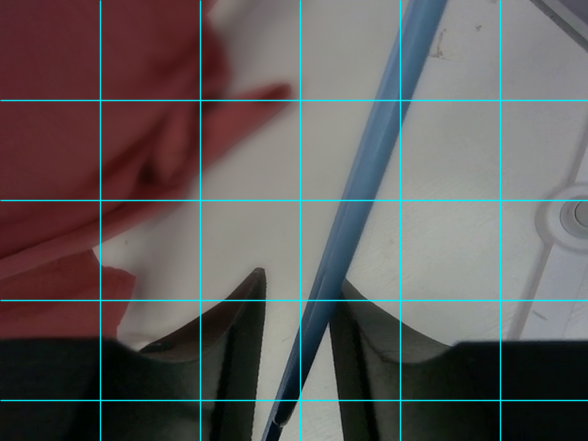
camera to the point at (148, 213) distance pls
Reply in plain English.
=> The depth of the point at (148, 213) is 40.0 cm.
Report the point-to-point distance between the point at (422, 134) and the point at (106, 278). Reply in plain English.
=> The straight-line distance between the point at (422, 134) and the point at (106, 278) is 37.5 cm.
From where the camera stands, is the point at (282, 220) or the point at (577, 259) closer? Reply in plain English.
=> Between the point at (282, 220) and the point at (577, 259), the one that comes first in depth is the point at (577, 259).
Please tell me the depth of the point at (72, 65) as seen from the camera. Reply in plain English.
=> The estimated depth of the point at (72, 65) from the camera is 28.8 cm.
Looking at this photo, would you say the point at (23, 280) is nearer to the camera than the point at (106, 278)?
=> yep
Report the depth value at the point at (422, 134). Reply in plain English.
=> The camera depth at the point at (422, 134) is 38.0 cm.
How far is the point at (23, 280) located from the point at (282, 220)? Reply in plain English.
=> The vector from the point at (23, 280) to the point at (282, 220) has a length of 25.1 cm.
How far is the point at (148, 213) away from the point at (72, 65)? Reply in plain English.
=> Measured in 3D, the distance from the point at (148, 213) to the point at (72, 65) is 16.0 cm.
